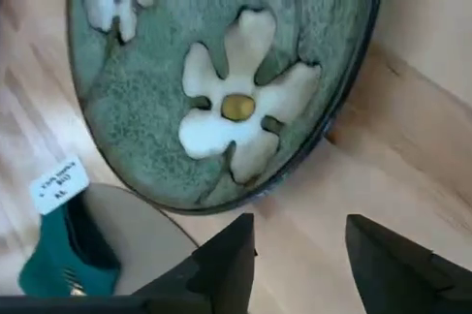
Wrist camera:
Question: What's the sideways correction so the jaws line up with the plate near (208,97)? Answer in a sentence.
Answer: The off-center distance of the plate near (208,97) from the gripper centerline is 0.046 meters left.

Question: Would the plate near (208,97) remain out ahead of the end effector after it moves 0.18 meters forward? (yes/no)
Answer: no

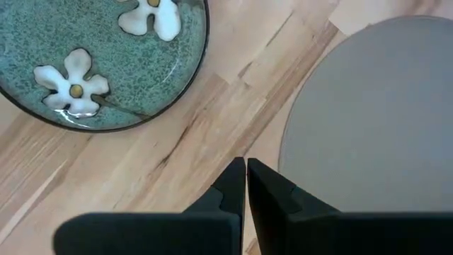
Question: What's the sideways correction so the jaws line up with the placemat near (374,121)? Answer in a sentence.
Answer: The off-center distance of the placemat near (374,121) from the gripper centerline is 0.174 meters right.

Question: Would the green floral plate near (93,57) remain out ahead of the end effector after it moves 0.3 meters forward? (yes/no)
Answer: no

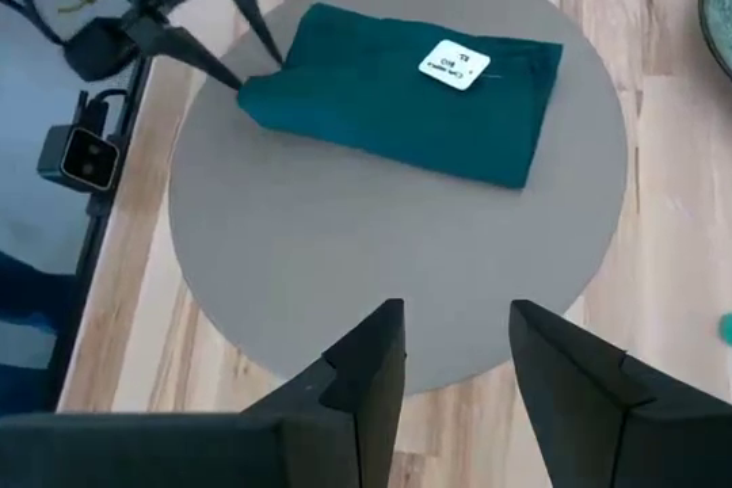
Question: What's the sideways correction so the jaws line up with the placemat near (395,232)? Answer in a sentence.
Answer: The off-center distance of the placemat near (395,232) from the gripper centerline is 0.029 meters left.

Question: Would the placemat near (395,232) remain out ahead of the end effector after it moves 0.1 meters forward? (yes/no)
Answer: yes

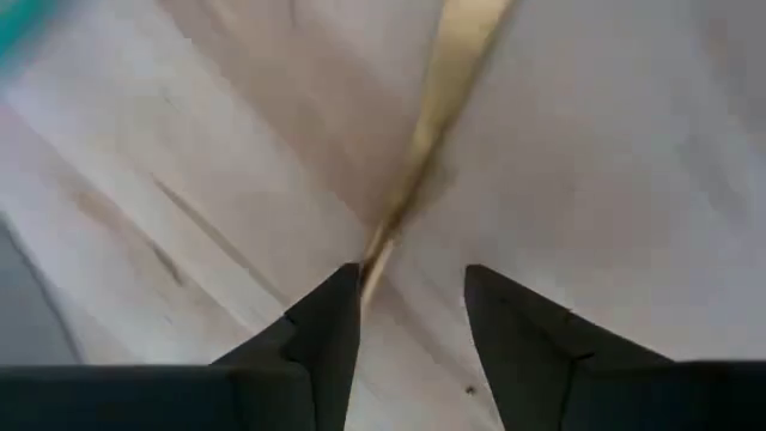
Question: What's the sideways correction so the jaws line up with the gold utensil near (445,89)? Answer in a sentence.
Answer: The off-center distance of the gold utensil near (445,89) from the gripper centerline is 0.005 meters right.

